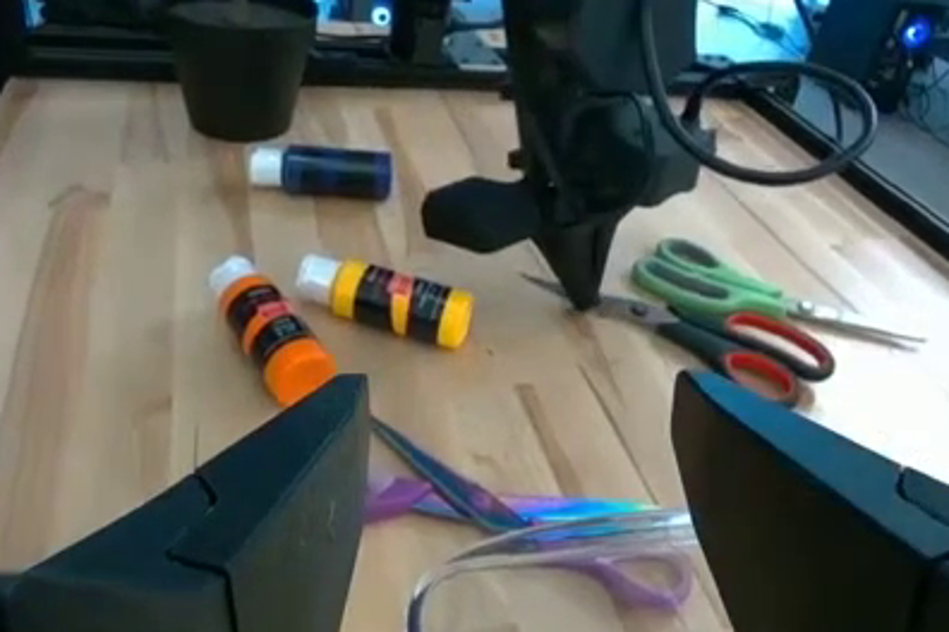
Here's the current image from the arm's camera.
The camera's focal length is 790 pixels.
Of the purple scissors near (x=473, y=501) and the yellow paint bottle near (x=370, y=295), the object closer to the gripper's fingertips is the purple scissors.
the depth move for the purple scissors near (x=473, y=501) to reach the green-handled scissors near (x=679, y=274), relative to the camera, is farther
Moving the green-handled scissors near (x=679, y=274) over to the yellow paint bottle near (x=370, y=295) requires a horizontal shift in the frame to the left.
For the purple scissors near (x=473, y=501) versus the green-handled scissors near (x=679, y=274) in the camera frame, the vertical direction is down.
